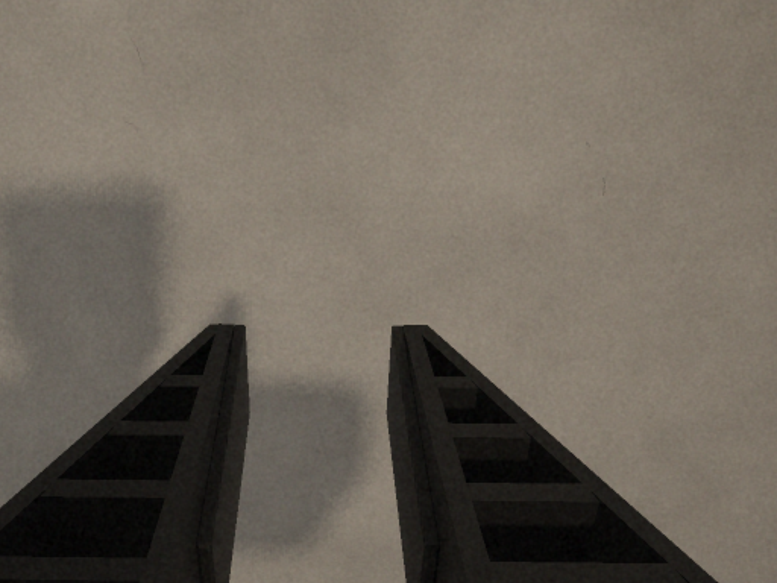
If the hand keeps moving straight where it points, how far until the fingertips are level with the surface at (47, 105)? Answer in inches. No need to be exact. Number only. 4
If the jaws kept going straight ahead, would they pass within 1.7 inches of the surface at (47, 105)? no
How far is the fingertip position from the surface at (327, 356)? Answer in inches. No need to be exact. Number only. 5
